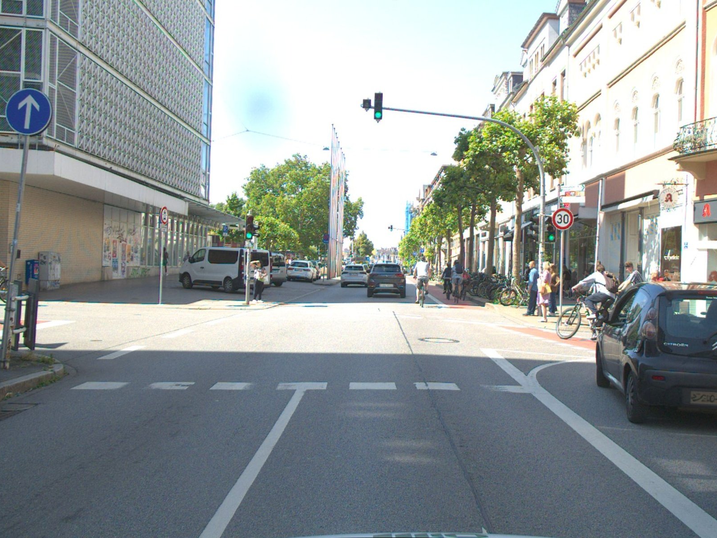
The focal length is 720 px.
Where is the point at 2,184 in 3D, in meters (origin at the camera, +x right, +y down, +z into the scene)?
(-13.02, -2.97, 27.13)

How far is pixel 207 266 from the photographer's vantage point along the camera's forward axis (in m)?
33.3

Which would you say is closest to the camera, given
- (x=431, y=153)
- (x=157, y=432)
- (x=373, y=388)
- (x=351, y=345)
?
(x=157, y=432)

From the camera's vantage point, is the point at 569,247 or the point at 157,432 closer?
the point at 157,432

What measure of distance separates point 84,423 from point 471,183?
101 ft

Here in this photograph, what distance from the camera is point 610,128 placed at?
107 ft

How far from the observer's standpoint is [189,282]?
34267mm

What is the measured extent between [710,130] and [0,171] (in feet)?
76.2

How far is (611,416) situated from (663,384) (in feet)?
2.40

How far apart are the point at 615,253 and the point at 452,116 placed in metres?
12.7

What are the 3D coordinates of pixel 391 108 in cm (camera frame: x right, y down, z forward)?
(107, -499, 2358)

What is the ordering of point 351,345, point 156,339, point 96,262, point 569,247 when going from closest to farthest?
point 351,345 → point 156,339 → point 96,262 → point 569,247

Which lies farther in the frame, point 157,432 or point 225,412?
point 225,412

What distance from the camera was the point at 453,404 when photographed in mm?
8049

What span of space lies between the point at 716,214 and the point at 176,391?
63.7ft

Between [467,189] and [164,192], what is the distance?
54.0 ft

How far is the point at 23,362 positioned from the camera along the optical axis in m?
10.3

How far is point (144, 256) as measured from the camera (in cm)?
4287

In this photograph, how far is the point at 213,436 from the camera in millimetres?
6732

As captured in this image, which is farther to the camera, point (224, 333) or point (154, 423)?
point (224, 333)

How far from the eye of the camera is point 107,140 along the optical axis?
3358cm

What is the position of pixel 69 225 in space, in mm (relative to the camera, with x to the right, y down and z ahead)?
(-12604, -1821, 32187)

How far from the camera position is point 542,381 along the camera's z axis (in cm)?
993
